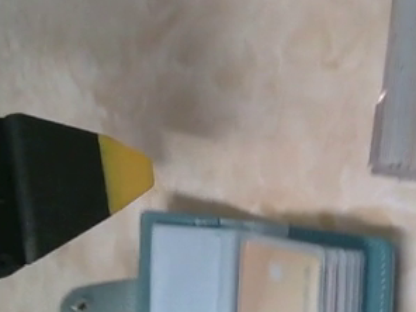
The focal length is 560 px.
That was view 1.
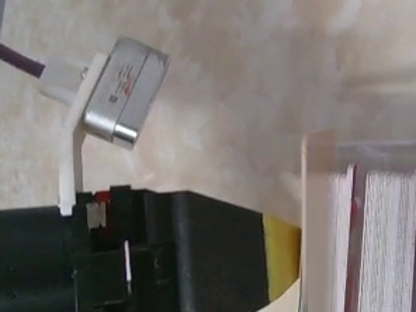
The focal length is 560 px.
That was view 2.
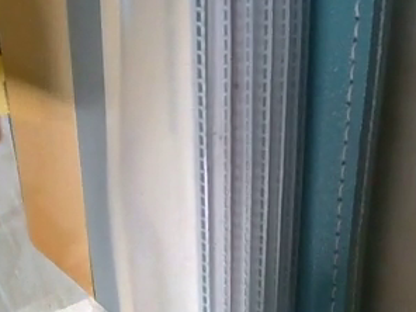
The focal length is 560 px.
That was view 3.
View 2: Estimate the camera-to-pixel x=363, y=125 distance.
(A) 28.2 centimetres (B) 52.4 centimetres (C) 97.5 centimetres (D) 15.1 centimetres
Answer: (A) 28.2 centimetres
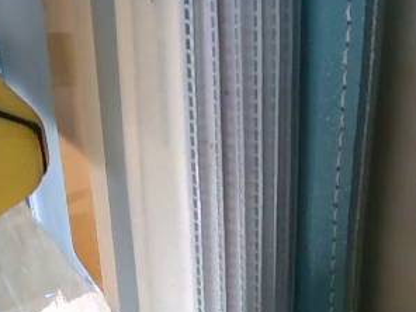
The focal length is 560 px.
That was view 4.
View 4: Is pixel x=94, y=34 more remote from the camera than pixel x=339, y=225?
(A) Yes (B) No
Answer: (A) Yes
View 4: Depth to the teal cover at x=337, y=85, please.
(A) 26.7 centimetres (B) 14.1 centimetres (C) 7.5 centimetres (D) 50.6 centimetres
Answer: (C) 7.5 centimetres
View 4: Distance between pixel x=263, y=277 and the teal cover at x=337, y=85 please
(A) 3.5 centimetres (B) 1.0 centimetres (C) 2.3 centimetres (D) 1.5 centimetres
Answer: (A) 3.5 centimetres
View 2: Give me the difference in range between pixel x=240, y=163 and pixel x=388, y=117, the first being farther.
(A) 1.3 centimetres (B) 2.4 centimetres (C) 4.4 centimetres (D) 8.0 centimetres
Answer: (D) 8.0 centimetres
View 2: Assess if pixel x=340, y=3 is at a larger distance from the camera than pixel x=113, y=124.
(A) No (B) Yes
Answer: (B) Yes
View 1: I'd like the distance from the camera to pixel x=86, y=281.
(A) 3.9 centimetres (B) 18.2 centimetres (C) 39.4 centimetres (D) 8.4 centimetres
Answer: (C) 39.4 centimetres
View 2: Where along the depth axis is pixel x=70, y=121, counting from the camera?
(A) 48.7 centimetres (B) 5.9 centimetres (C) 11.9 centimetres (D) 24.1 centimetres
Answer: (D) 24.1 centimetres
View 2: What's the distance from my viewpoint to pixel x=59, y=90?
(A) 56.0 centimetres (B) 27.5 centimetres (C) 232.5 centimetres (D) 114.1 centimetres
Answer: (B) 27.5 centimetres
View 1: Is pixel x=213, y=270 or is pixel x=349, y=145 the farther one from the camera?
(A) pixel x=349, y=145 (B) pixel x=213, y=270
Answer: (B) pixel x=213, y=270
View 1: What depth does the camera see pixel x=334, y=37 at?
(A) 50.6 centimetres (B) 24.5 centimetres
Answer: (B) 24.5 centimetres
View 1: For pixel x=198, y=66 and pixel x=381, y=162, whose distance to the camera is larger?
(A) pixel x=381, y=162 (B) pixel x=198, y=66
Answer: (B) pixel x=198, y=66
